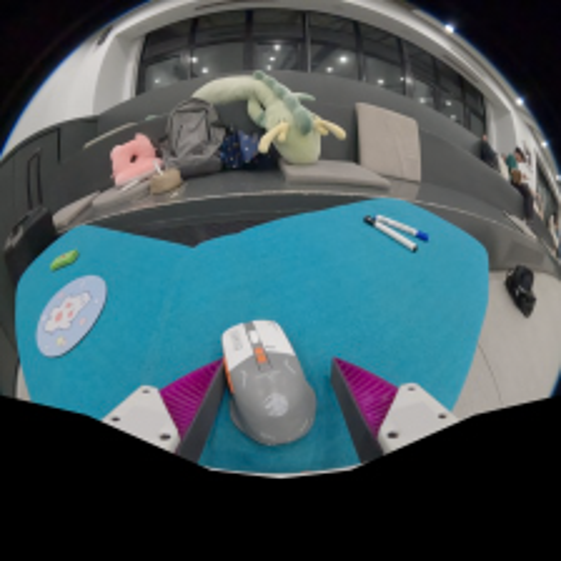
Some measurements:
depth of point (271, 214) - 708 mm.
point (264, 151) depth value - 748 mm.
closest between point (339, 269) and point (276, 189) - Point (339, 269).
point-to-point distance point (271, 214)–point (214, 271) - 443 mm.
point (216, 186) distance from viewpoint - 758 mm.
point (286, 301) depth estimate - 273 mm.
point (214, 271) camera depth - 322 mm.
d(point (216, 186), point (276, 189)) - 242 mm.
